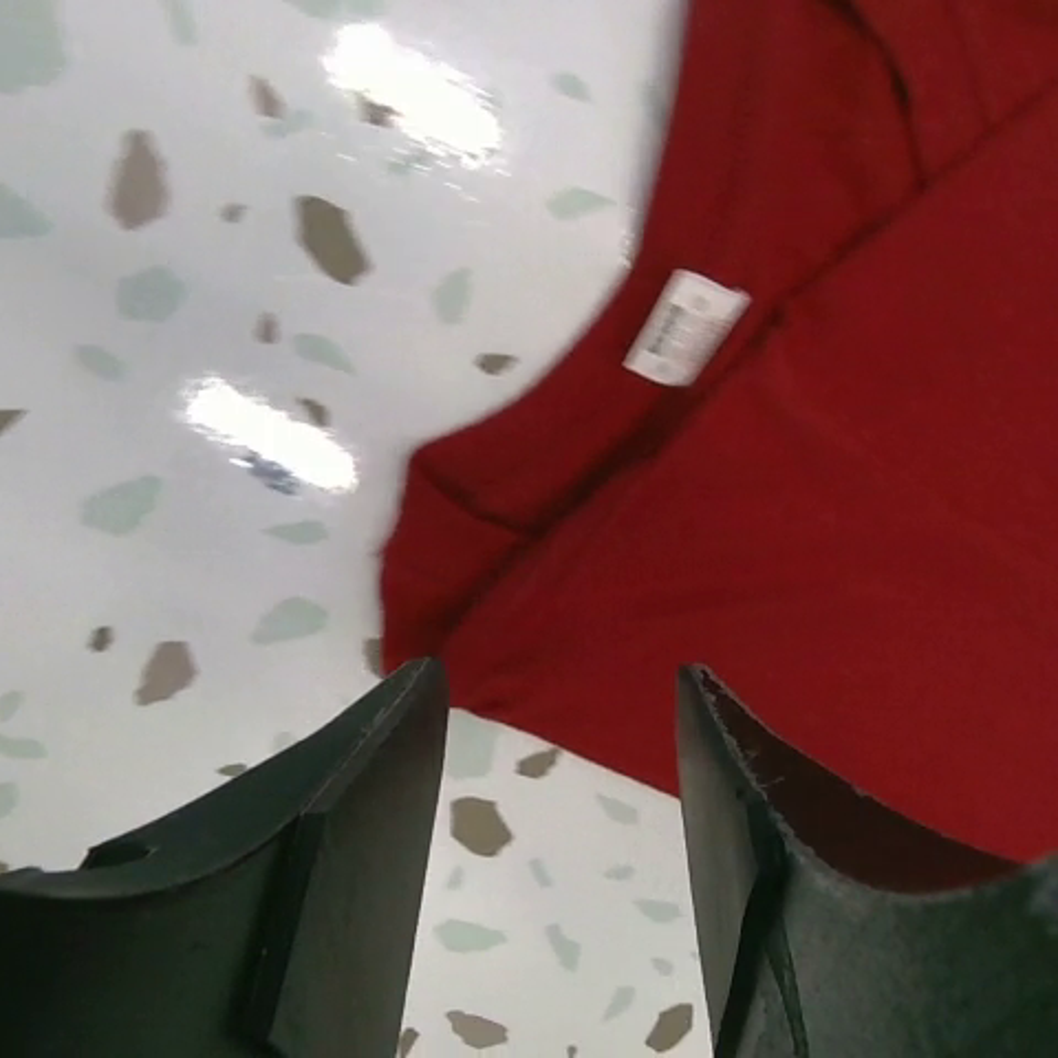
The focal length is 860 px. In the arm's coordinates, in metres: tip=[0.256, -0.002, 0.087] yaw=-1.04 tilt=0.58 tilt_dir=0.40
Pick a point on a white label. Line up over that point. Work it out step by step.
White label: pixel (695, 314)
Where the gripper would land: (543, 556)
Gap right in the picture ≈ 0.036 m
Gap up in the picture ≈ 0.060 m
Picture right, in the arm's axes = (cos(yaw), sin(yaw)) = (cos(-1.04), sin(-1.04)) = (0.506, -0.862)
Picture up, in the arm's axes = (-sin(yaw), cos(yaw)) = (0.862, 0.506)
Move = gap right × picture right + gap up × picture up = 0.036 × (0.506, -0.862) + 0.060 × (0.862, 0.506) = (0.070, -0.001) m
Goal = tip + move = (0.256, -0.002) + (0.070, -0.001) = (0.326, -0.003) m
Length of the move = √(0.070² + (-0.001)²) = 0.070 m
Lined up before moving (within 0.02 m)? 0.070 ≥ 0.02, so no
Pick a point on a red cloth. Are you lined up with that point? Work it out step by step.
Red cloth: pixel (970, 527)
Where the gripper would land: (543, 556)
Gap right in the picture ≈ 0.115 m
Gap up in the picture ≈ 0.004 m
Picture right, in the arm's axes = (cos(yaw), sin(yaw)) = (cos(-1.04), sin(-1.04)) = (0.506, -0.862)
Picture up, in the arm's axes = (-sin(yaw), cos(yaw)) = (0.862, 0.506)
Move = gap right × picture right + gap up × picture up = 0.115 × (0.506, -0.862) + 0.004 × (0.862, 0.506) = (0.062, -0.097) m
Goal = tip + move = (0.256, -0.002) + (0.062, -0.097) = (0.318, -0.099) m
Length of the move = √(0.062² + (-0.097)²) = 0.115 m
Lined up (within 0.02 m)? 0.115 ≥ 0.02, so no
